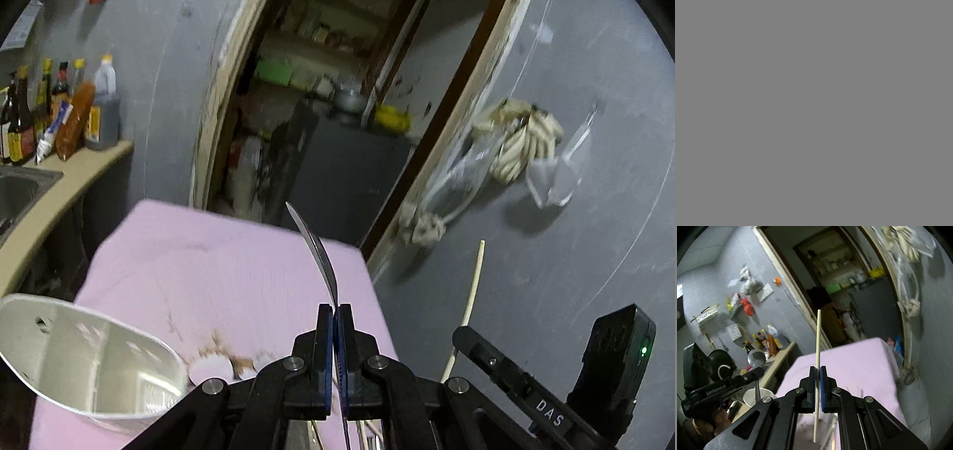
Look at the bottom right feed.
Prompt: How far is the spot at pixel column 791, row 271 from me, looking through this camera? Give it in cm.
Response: Approximately 68.6 centimetres.

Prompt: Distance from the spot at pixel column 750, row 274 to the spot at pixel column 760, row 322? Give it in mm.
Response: Approximately 490 millimetres.

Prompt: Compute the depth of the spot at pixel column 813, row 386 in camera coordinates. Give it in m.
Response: Approximately 0.088 metres.

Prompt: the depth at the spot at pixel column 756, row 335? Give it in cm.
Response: Approximately 101.1 centimetres.

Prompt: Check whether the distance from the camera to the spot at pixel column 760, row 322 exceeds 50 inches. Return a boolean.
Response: False

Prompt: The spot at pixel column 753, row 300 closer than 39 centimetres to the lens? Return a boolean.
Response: False

